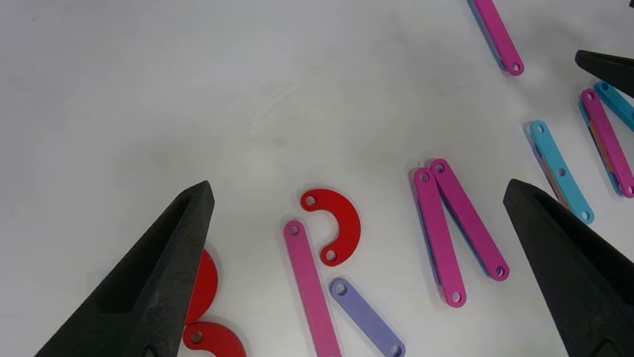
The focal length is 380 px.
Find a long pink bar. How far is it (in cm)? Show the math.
Pixel: (428, 193)
Edges: (420, 168), (457, 306)
Apparent size = √((457 − 420)² + (306 − 168)²) = 143 px
Physical size ≈ 12.9 cm
Distance = focal length × physical size ÷ apparent size = 380 × 12.9 ÷ 143 = 34.3 cm
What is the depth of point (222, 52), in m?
0.34
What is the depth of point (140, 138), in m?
0.31
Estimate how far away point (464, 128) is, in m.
0.38
